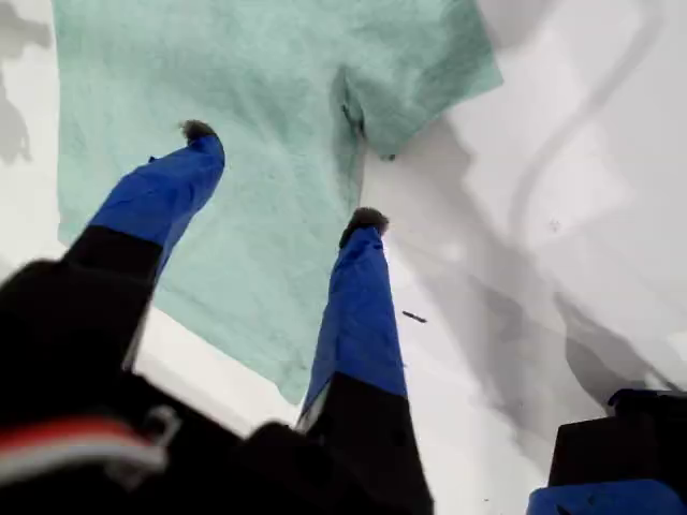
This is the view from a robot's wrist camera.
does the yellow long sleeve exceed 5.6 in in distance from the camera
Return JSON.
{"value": null}
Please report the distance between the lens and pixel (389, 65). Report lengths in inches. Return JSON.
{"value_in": 11.4}
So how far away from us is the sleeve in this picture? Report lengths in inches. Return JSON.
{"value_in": 11.1}
